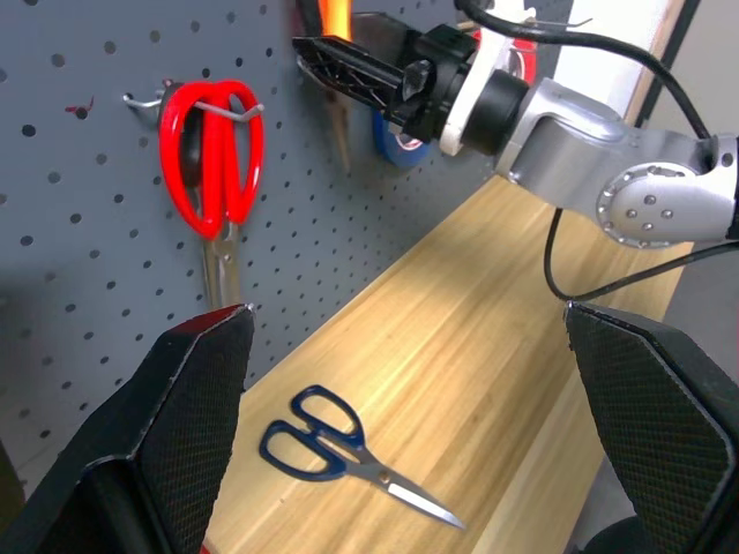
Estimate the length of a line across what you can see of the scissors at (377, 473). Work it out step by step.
Actual span: about 14.6 cm
Edges: (305, 430), (463, 525)
Apparent span = sqrt((463 - 305)^2 + (525 - 430)^2) = 184 px
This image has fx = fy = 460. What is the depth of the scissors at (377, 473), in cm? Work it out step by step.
Depth = focal length * actual span / apparent span = 460 * 14.6 / 184 = 36.5 cm
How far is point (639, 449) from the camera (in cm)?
7.6
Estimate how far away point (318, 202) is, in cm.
41.4
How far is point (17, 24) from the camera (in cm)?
19.6
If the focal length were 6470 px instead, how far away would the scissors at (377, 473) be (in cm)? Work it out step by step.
Depth = focal length * actual span / apparent span = 6470 * 14.6 / 184 = 513.4 cm
